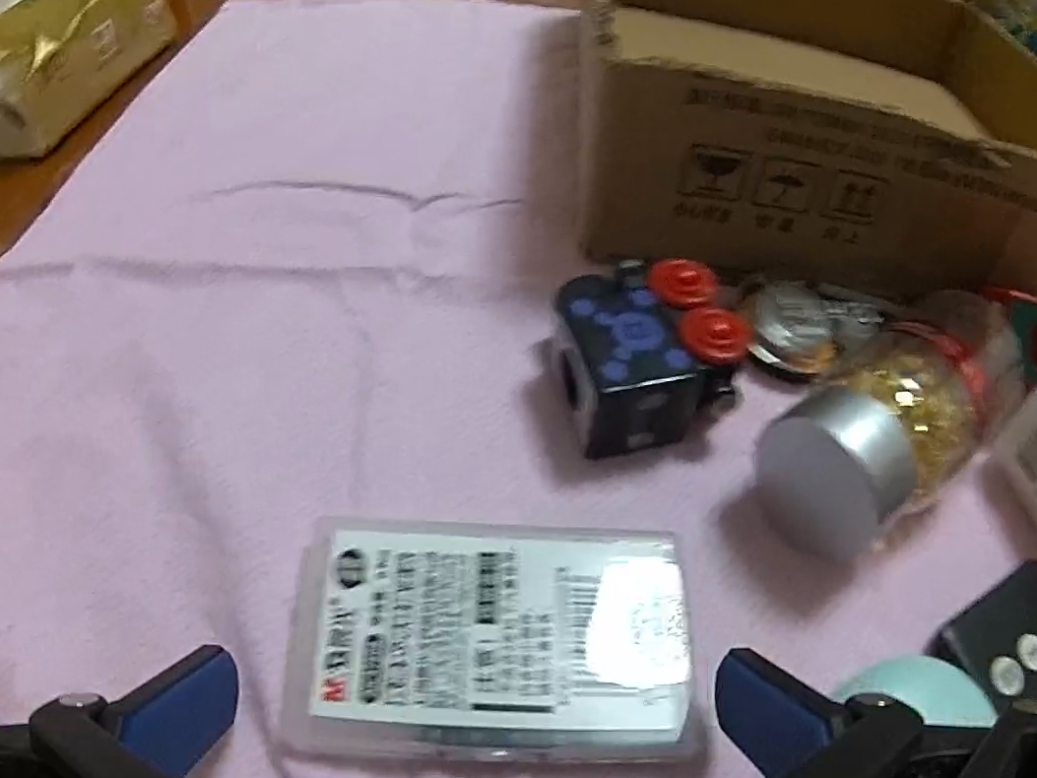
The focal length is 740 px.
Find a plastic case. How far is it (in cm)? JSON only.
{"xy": [456, 642], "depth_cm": 16.3}
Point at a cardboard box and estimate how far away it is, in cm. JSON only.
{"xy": [790, 113], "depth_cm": 17.9}
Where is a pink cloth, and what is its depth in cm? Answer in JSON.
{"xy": [276, 308], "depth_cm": 22.0}
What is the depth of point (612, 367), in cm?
17.5
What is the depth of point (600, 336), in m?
0.181
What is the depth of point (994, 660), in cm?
15.2
